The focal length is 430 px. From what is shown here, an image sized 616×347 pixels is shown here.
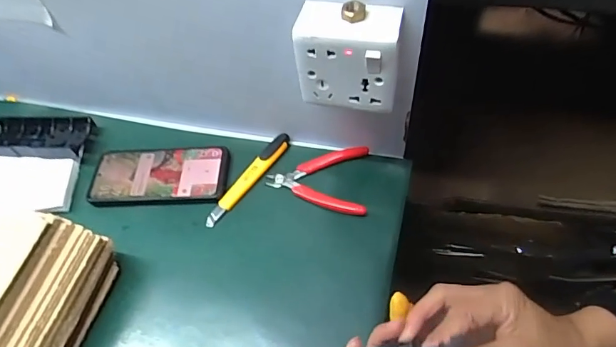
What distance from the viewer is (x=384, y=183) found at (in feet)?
1.62

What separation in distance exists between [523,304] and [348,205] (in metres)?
0.20

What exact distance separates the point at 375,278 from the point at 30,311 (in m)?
0.33

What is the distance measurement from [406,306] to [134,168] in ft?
1.21

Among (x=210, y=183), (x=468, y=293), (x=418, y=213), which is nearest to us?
(x=468, y=293)

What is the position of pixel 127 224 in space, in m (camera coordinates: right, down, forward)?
(-0.212, 0.060, 0.502)

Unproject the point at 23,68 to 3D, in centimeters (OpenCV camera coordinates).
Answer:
(-37.1, -13.7, 55.9)

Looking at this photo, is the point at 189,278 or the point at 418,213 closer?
the point at 189,278

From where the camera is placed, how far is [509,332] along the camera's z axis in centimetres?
32.9

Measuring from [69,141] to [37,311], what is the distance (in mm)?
250

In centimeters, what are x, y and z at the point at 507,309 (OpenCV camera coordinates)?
(15.4, 10.5, 33.2)

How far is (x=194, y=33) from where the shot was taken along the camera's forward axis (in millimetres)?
445

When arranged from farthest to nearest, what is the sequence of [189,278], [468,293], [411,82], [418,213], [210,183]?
[418,213] → [210,183] → [189,278] → [411,82] → [468,293]

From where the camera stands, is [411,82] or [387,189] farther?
[387,189]

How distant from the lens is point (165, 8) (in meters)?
0.42

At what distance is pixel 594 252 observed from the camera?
702mm

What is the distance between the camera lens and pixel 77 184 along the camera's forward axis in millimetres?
548

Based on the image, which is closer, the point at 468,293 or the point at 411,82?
the point at 468,293

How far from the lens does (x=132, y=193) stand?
513 millimetres

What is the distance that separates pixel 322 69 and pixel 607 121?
0.82 meters

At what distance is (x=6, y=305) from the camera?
0.37 meters

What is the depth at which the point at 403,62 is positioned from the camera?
0.39 meters

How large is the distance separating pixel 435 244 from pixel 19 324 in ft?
2.08
